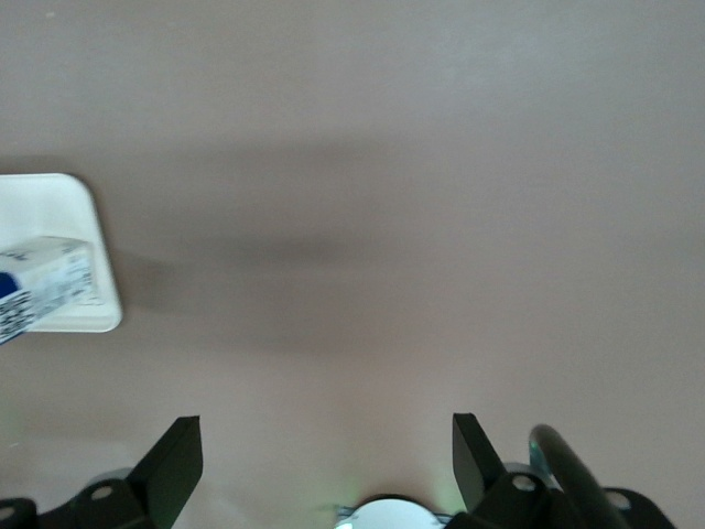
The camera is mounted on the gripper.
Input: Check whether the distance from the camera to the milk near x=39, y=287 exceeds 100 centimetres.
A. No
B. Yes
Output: A
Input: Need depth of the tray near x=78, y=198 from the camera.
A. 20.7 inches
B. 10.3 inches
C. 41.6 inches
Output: A
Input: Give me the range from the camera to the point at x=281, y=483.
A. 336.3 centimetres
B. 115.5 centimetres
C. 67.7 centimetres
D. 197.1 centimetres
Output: C
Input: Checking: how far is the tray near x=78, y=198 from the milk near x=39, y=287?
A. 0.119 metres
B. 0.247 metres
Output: A
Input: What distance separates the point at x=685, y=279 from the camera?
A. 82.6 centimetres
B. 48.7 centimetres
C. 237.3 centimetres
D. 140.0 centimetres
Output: B
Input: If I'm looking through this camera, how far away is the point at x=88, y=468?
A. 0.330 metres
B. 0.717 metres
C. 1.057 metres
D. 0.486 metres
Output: B
